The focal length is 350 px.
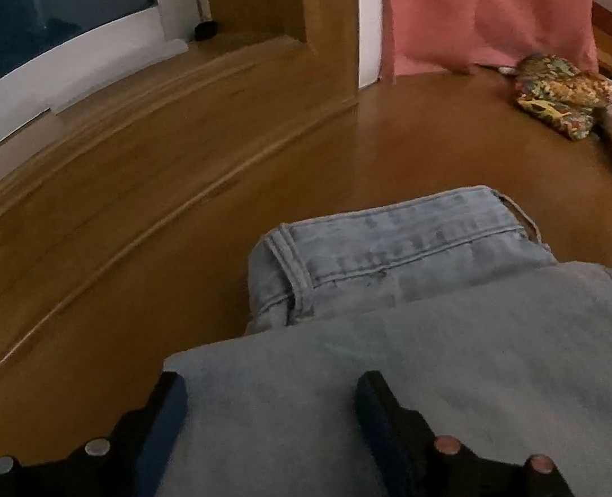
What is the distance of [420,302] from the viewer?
0.14 meters

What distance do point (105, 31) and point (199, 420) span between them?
28.3cm

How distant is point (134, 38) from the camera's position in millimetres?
226

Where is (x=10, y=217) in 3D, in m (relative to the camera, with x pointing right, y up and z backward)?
(-0.155, 0.022, -0.134)

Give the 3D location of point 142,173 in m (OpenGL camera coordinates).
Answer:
(-0.101, 0.049, -0.197)

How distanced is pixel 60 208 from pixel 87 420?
0.390 feet

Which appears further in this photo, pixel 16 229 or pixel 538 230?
pixel 538 230

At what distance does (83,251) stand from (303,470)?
0.18 meters

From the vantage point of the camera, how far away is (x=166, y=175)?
0.700 feet

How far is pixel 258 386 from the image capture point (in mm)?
118

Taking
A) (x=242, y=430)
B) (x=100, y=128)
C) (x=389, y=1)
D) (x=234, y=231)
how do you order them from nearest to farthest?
1. (x=242, y=430)
2. (x=100, y=128)
3. (x=234, y=231)
4. (x=389, y=1)

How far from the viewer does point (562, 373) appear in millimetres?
108

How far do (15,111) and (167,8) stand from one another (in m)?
0.15

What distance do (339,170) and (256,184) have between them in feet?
0.22

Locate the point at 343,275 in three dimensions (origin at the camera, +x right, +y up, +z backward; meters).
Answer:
(0.017, -0.012, -0.159)

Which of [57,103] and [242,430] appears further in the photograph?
[57,103]

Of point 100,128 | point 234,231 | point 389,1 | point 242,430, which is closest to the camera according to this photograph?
point 242,430

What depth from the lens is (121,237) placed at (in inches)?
8.08

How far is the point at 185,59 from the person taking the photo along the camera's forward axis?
0.22m

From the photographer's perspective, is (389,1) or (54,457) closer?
(54,457)

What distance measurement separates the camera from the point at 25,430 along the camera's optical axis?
127 millimetres

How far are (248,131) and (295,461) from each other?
0.23 meters

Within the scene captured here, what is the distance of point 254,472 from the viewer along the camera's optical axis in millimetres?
95
